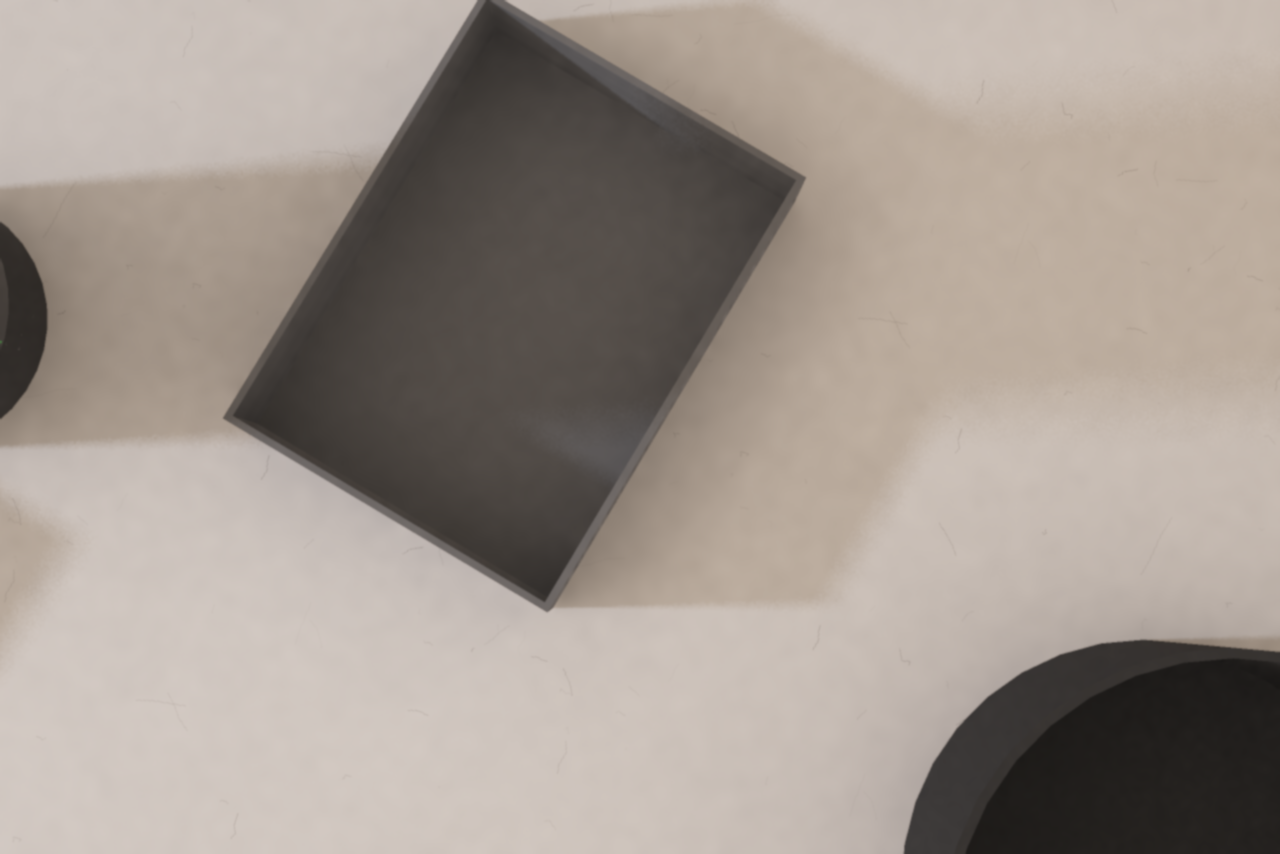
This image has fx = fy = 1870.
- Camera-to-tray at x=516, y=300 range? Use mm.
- about 633 millimetres
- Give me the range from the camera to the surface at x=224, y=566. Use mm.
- about 630 millimetres
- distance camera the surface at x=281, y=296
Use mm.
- about 636 millimetres
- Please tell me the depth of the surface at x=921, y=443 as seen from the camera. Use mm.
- about 633 millimetres
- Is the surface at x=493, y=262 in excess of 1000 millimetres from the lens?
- nope
